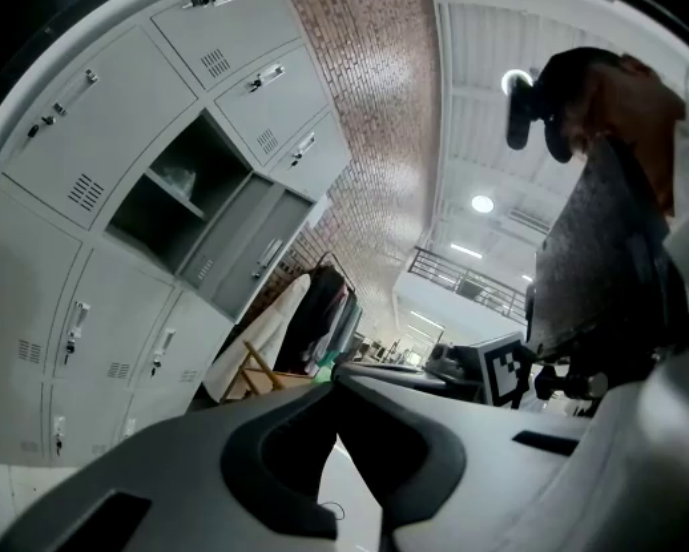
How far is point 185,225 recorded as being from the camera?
0.58 metres

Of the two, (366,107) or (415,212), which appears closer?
(366,107)

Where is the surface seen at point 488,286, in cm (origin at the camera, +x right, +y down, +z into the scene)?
(362.7, 24.7, 446.8)

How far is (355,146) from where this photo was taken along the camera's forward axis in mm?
1599

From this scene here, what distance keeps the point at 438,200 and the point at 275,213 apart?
221.26 inches

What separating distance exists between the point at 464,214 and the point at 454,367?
5.98 m

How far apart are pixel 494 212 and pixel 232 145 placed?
223.93 inches

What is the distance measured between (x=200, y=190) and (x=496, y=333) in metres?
5.41

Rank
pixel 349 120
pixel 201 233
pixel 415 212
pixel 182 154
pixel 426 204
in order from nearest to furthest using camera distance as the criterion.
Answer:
pixel 201 233 < pixel 182 154 < pixel 349 120 < pixel 415 212 < pixel 426 204

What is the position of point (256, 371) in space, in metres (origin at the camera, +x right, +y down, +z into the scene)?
(-0.451, 0.493, 0.909)

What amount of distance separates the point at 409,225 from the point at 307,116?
3.64 metres

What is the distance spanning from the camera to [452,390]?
154 mm

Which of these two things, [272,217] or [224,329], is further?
[224,329]

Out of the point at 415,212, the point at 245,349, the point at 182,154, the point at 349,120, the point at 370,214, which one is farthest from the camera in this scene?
the point at 415,212

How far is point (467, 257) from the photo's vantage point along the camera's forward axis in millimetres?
5277

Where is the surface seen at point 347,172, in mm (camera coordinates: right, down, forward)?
(36, -922, 1671)

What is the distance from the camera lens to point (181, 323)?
556 mm

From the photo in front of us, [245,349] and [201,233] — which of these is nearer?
[201,233]

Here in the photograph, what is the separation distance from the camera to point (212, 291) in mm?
495

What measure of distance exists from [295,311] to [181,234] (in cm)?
89.2

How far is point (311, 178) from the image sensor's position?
820mm

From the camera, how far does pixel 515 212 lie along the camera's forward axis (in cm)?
385.6

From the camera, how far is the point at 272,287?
150.8 cm
